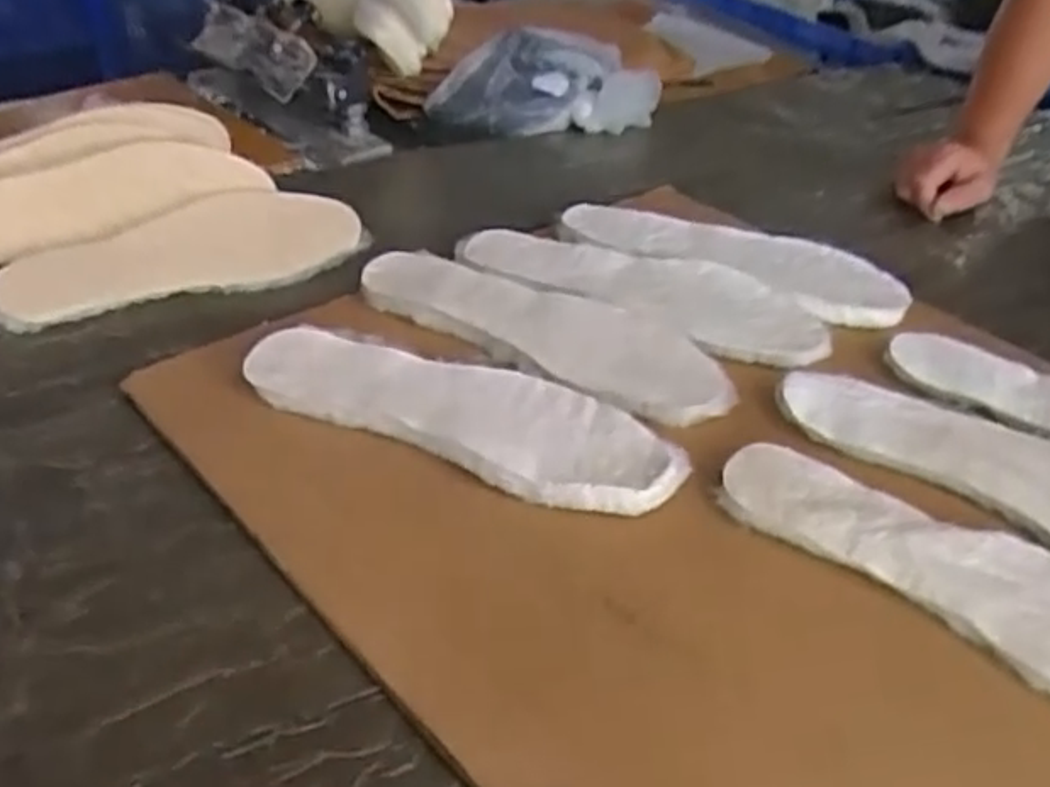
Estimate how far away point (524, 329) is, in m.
0.69
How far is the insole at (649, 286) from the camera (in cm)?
75.0
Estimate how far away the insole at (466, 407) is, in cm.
61.4
